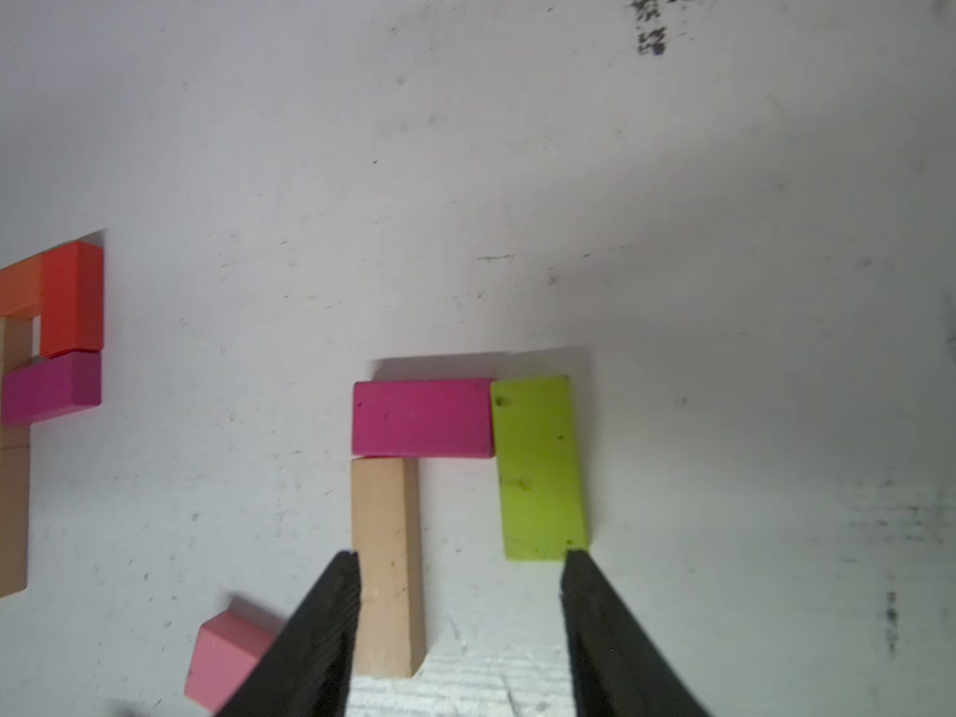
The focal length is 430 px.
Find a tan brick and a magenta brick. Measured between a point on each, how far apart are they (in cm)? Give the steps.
Tan brick: at (388, 567), depth ≈ 16.9 cm
Magenta brick: at (420, 417), depth ≈ 17.4 cm
Difference in the image plane ≈ 5.5 cm
Depth difference = 17.4 - 16.9 = 0.5 cm
Straight-line distance = sqrt(difference in the image plane^2 + depth difference^2) = sqrt(5.5^2 + 0.5^2) = 5.5 cm
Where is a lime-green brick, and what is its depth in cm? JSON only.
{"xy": [542, 468], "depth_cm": 15.7}
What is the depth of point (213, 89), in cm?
25.7
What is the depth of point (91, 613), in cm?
22.9
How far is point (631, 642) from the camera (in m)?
0.068
